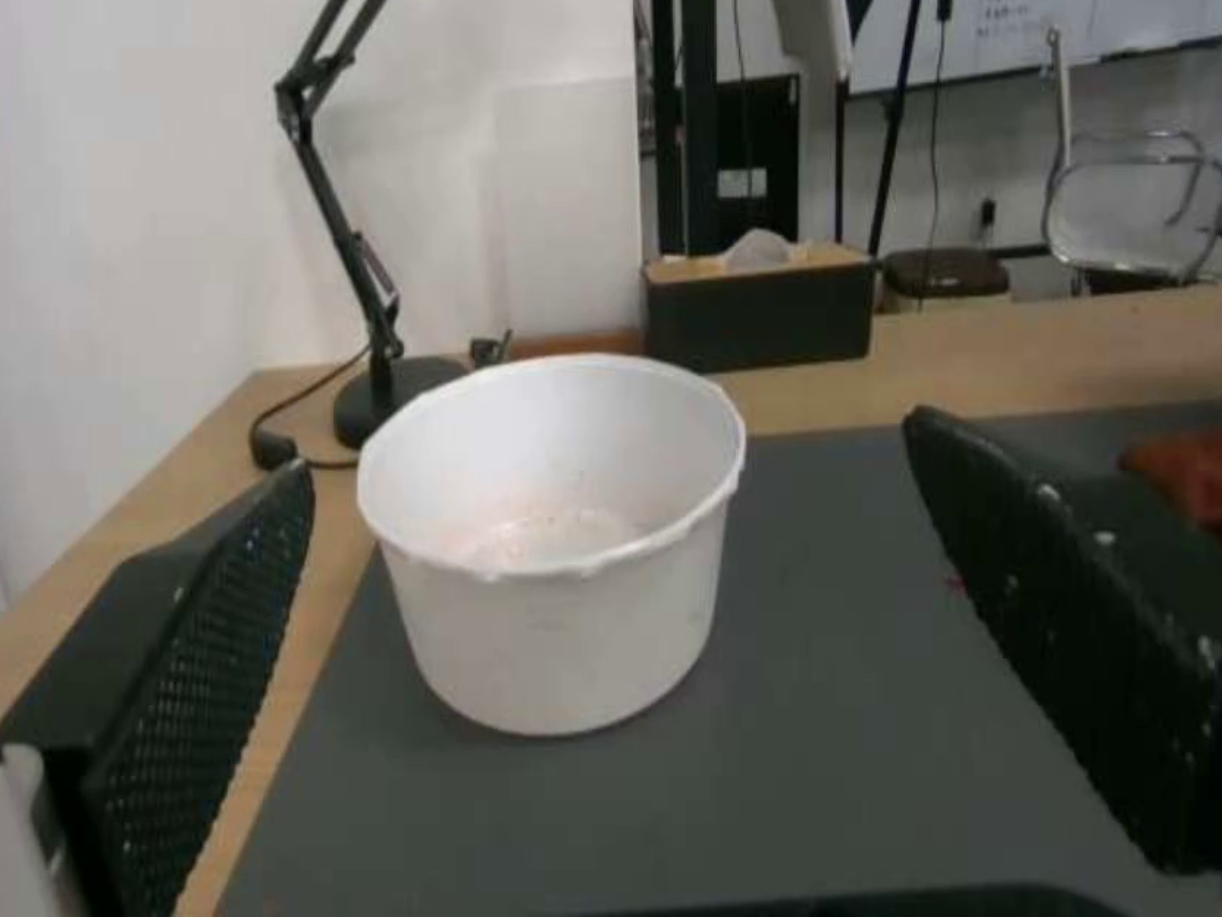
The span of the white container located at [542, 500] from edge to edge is 19 cm.
